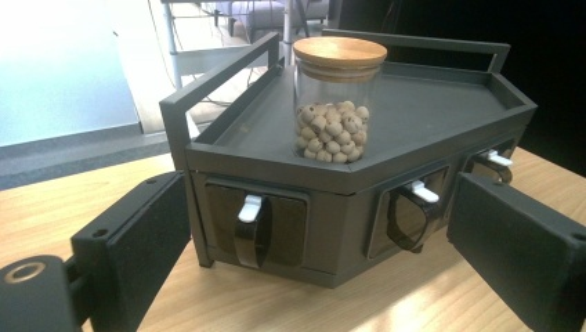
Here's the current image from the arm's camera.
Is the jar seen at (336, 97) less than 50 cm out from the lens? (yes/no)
Yes
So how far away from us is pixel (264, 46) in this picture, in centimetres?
About 36 cm
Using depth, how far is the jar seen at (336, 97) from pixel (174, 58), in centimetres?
About 170 cm
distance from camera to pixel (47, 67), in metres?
About 1.30 m
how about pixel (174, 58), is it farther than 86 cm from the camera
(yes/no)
Yes
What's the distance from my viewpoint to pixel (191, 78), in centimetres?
About 188 cm
